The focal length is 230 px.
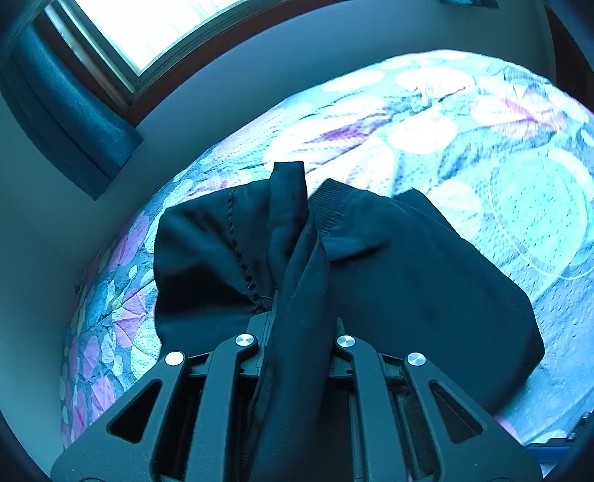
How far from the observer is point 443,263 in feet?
0.403

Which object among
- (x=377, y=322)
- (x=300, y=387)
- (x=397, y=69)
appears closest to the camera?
(x=300, y=387)

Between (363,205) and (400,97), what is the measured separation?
0.797 feet

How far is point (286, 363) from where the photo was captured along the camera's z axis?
0.068 metres

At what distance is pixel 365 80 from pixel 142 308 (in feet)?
1.904

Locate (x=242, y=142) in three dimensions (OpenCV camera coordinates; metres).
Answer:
(-0.107, -0.194, 0.415)

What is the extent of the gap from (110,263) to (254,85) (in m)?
0.674

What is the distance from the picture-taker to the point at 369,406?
0.047m

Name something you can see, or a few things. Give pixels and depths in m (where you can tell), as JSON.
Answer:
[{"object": "black garment", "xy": [408, 266], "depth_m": 0.131}, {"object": "bed", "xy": [501, 155]}]

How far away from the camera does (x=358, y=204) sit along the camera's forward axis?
180mm

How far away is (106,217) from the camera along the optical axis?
2.235 ft

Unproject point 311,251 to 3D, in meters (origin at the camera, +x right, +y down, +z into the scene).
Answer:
(0.007, 0.005, 0.116)

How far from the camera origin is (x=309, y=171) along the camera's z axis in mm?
277

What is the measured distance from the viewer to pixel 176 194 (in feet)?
1.467

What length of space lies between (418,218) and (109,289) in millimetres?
639

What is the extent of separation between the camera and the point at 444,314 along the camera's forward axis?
106mm

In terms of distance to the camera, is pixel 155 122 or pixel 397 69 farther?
pixel 155 122

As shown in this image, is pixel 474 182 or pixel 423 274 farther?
pixel 474 182
